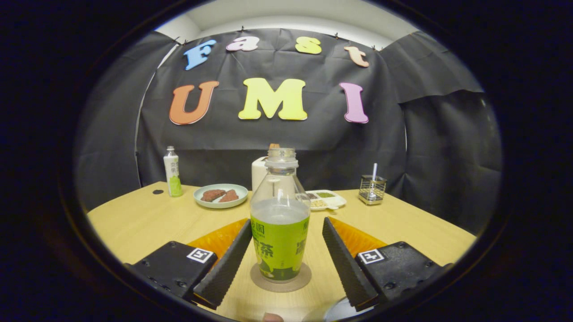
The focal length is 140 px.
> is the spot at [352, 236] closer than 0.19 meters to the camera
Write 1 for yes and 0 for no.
1
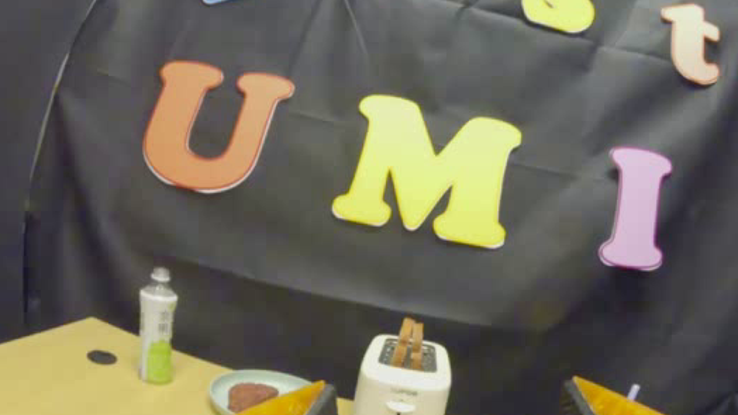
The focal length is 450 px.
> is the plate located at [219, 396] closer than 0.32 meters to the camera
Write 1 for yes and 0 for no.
0
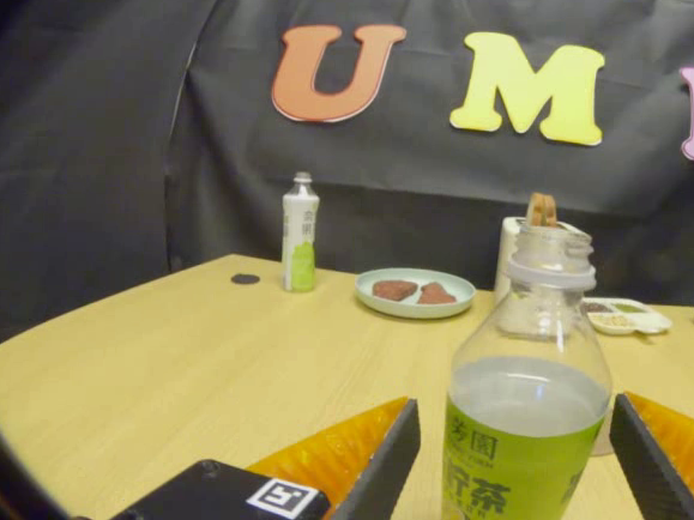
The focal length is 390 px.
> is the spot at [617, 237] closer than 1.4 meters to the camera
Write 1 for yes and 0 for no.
1
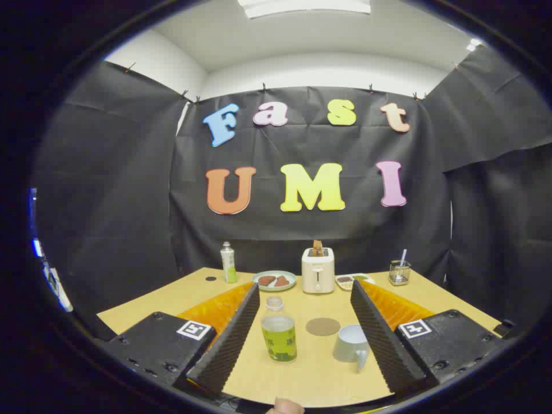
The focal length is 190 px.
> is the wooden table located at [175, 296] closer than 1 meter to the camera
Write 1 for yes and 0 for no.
1
